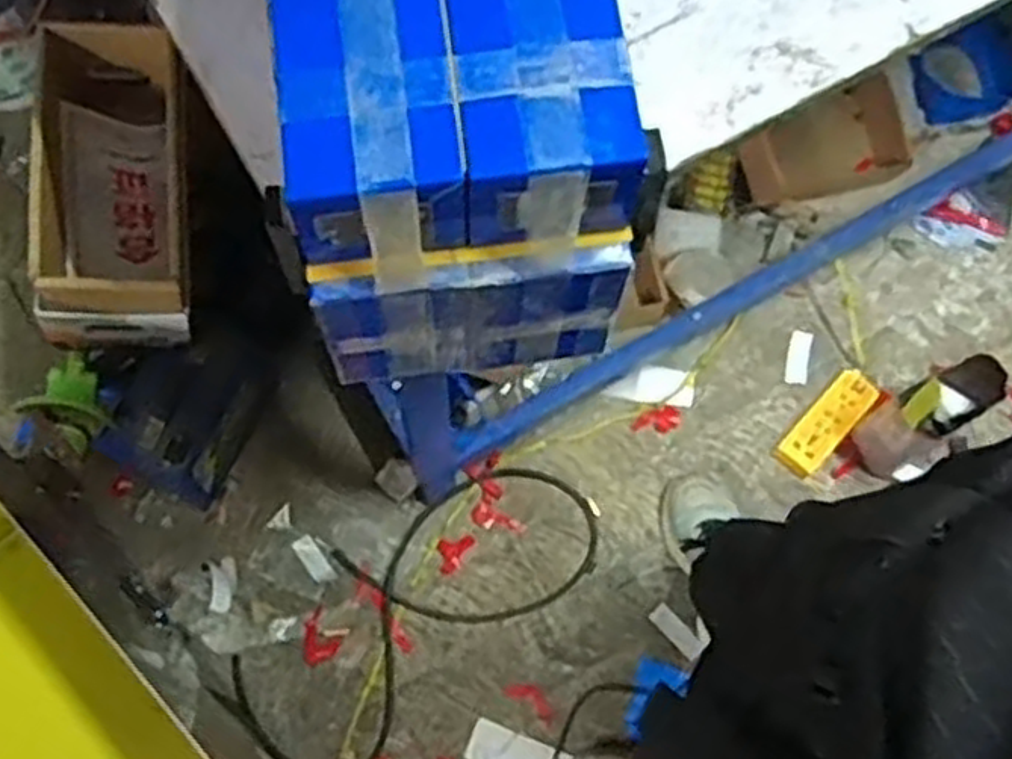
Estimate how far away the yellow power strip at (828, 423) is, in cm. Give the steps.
Endpoints: (869, 378), (789, 470)
Real size ~ 18.0 cm
Apparent size = sqrt((869 - 789)**2 + (470 - 378)**2) = 122 px
Focal length ~ 990 px
Depth = focal length * real size / apparent size = 990 * 18.0 / 122 = 146.1 cm
